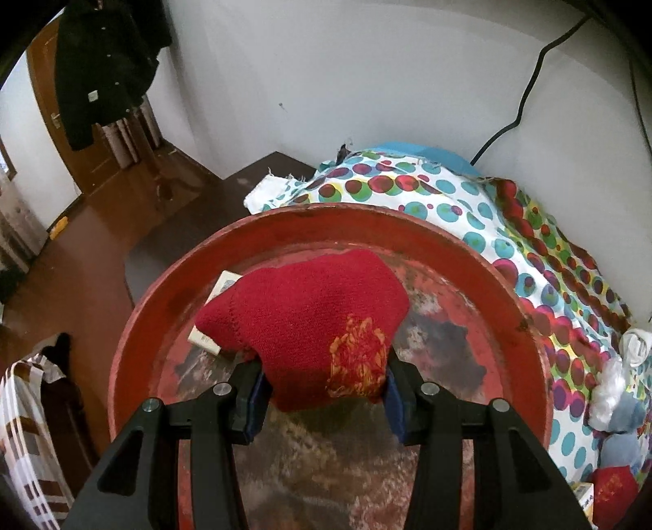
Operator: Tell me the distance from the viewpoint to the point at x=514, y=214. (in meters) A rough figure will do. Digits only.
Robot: 0.25
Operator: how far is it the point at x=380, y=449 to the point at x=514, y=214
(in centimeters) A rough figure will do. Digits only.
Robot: 30
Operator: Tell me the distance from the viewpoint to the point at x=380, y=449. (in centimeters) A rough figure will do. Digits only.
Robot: 14
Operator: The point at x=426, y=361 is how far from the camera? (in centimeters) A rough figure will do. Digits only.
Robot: 17
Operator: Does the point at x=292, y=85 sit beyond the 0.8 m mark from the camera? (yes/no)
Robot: no
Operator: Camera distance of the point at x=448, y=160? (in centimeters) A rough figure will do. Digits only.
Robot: 26
